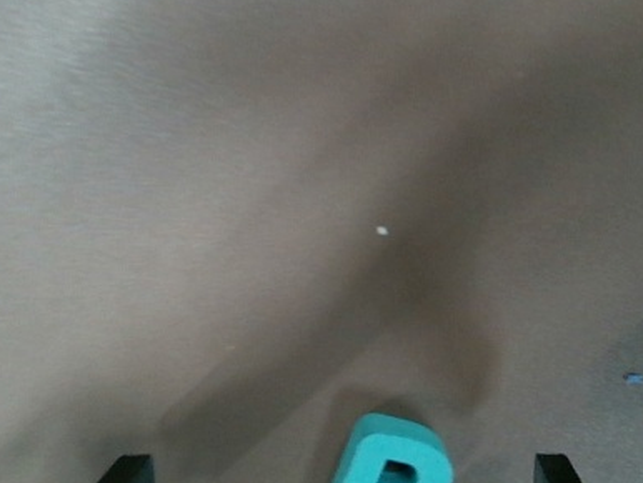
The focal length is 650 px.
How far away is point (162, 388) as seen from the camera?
0.152 metres

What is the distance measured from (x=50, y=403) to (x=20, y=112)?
6.5 centimetres

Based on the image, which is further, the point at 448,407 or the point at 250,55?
the point at 448,407

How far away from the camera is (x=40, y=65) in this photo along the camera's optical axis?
0.129 meters

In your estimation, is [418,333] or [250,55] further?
[418,333]

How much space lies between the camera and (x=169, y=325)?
0.147 metres

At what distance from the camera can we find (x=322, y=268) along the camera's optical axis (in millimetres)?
144

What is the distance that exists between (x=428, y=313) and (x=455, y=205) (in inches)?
1.04

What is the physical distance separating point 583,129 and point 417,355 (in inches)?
2.52

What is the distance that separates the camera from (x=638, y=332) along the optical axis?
0.152 metres

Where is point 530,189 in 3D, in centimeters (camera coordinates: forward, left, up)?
(13.9, -4.6, 1.2)

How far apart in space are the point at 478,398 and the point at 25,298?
105 mm

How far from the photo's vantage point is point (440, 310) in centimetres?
14.8

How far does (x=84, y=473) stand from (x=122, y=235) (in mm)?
60

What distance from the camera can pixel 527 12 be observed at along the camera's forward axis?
128mm

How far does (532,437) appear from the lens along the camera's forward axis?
0.524 feet

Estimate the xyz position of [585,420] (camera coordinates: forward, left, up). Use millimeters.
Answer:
(159, -67, -46)

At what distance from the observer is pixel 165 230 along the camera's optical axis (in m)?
0.140

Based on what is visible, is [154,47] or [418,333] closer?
[154,47]

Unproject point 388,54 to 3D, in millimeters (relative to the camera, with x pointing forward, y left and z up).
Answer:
(130, -14, 38)

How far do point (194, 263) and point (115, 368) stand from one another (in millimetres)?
31
